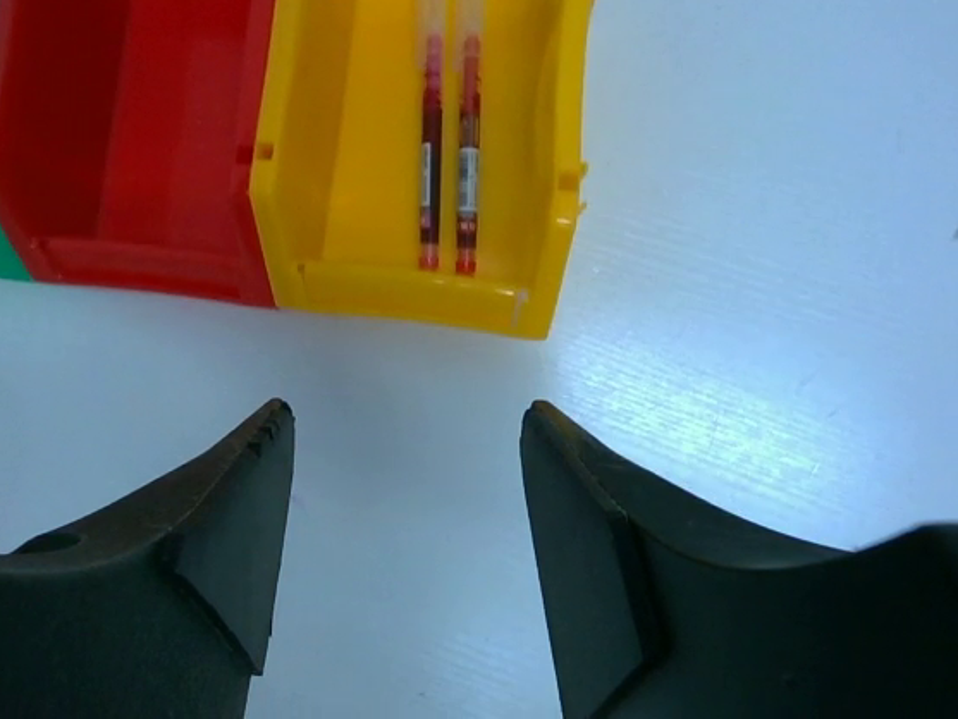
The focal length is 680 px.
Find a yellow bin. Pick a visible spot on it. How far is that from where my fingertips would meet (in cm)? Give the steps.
Where the fingertips would meet: at (407, 418), depth ≈ 14.9 cm
Yellow bin: at (336, 181), depth ≈ 32.3 cm
Ahead = object depth - fingertip depth = 32.3 - 14.9 = 17.4 cm
Right of the fingertips ≈ -3.6 cm
Down from the fingertips ≈ -8.5 cm
Straight-line distance = √(ahead² + right² + down²) = √(17.4² + (-3.6)² + (-8.5)²) = 19.7 cm
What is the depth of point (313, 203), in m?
0.30
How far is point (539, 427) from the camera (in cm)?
12.8
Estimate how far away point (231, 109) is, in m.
0.33
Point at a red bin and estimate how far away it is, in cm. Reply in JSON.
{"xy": [119, 121], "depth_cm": 34.0}
